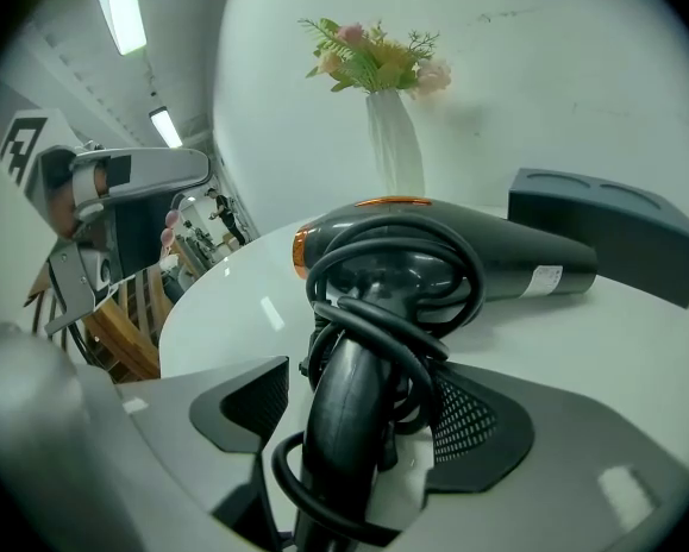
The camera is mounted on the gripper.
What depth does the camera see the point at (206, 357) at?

In this image, the depth of the point at (206, 357) is roughly 209 millimetres.

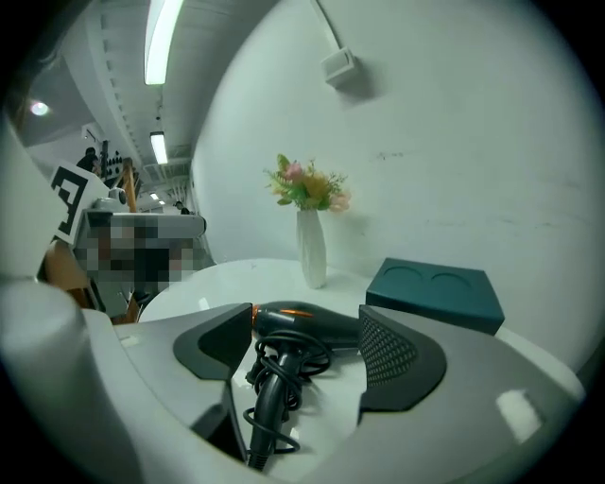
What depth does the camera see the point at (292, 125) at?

In this image, the depth of the point at (292, 125) is roughly 424 millimetres.

